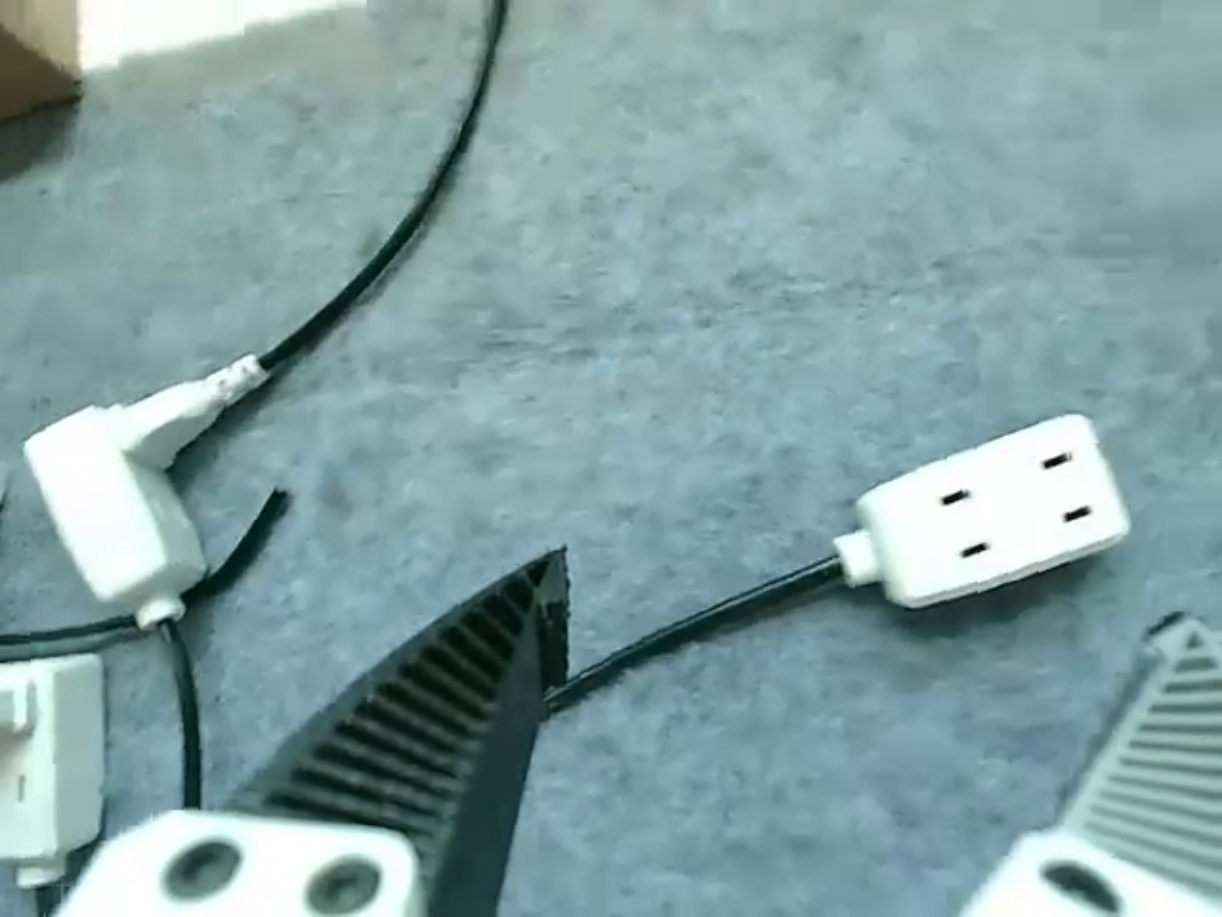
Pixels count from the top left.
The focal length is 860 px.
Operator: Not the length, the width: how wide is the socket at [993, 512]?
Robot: 1.1 inches
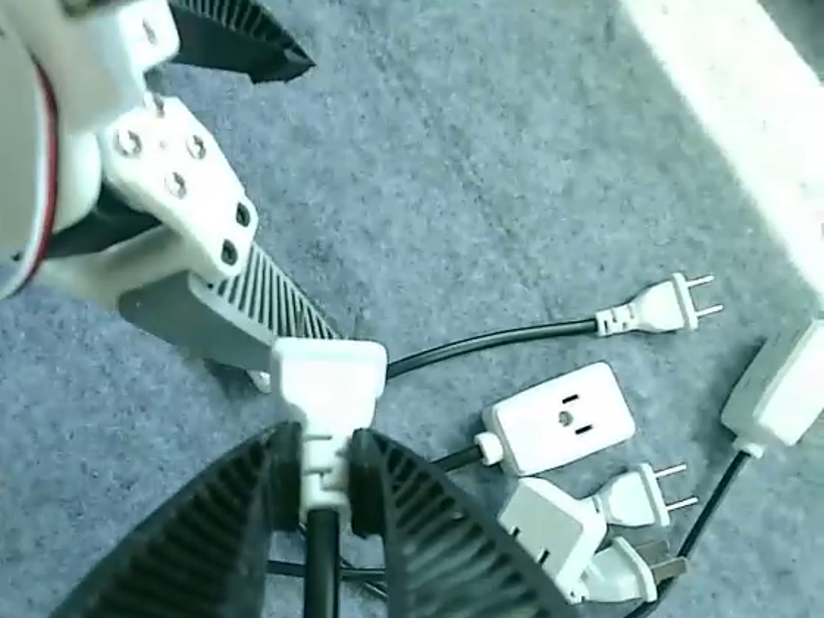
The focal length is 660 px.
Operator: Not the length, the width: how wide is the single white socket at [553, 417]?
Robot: 1.2 inches
